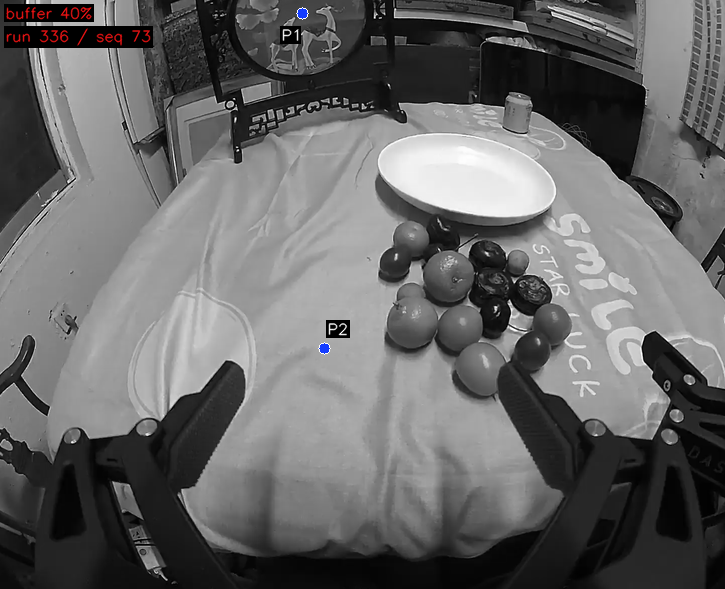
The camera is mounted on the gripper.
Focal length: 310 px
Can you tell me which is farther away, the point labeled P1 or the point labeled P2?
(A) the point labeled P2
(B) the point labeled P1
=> (B) the point labeled P1
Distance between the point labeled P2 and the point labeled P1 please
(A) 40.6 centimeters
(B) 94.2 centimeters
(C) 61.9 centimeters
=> (C) 61.9 centimeters
